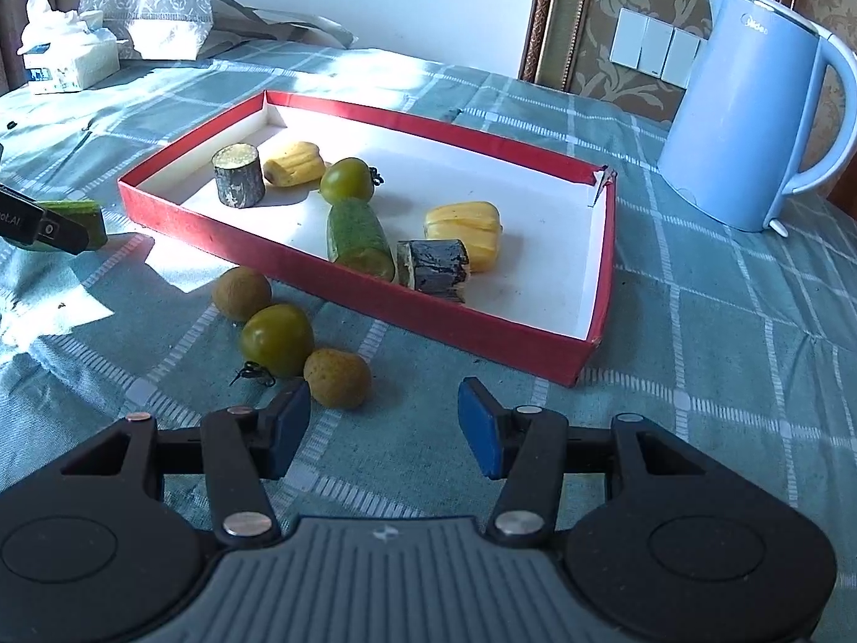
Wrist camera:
To widen the gap between the round brown fruit near (337, 376) and the blue kettle, which way in the picture should the round brown fruit near (337, 376) be slid, left or right?
left
Does nudging the blue kettle toward the right edge of the picture mean closing in on the green tomato near (277, 339) sideways?
no
Which of the green tomato near (277, 339) or the blue kettle would a wiper moving downward from the image's top border reach sooner?
the blue kettle
A card covers exactly one half of the image, right or left. Which half must it be if the green tomato near (277, 339) is showing?
right
When painting this scene from back to front, would the green tomato near (277, 339) be painted before the blue kettle?
no
Discarding the one that sits lower in the picture, which of the blue kettle or the round brown fruit near (337, 376) is kept?
the blue kettle
